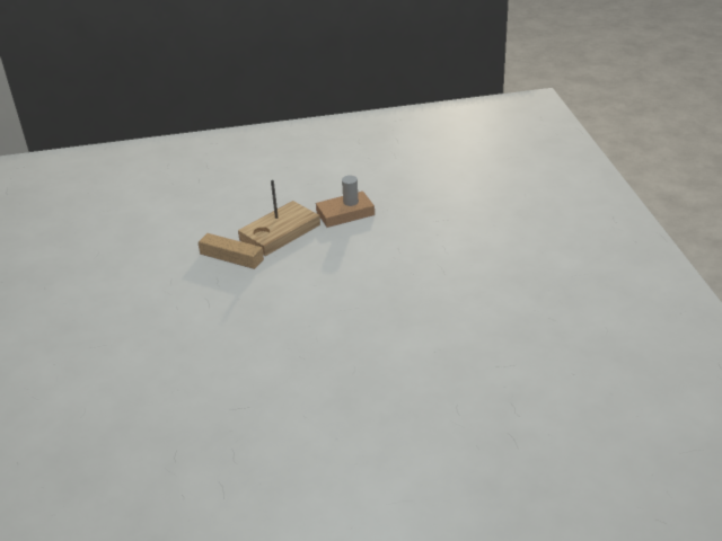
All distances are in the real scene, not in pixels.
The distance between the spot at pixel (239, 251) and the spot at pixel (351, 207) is 0.151 m.
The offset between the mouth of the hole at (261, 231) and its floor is 0.006 m.
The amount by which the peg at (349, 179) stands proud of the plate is 0.032 m.
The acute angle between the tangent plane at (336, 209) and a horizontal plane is 2 degrees.
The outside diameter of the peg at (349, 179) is 0.018 m.
